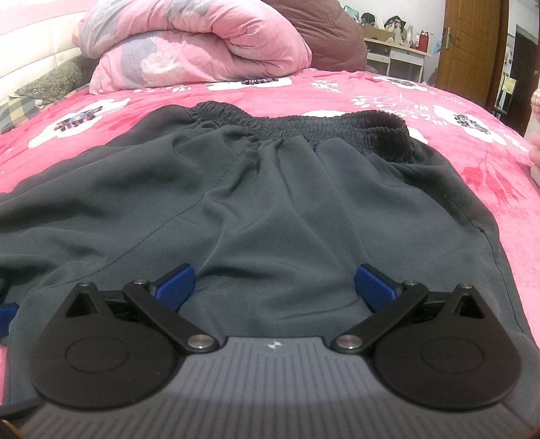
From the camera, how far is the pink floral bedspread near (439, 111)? Around 49.1 cm.
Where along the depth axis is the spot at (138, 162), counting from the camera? About 18.9 cm from the camera.
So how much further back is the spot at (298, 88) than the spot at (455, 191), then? Approximately 34.3 cm.
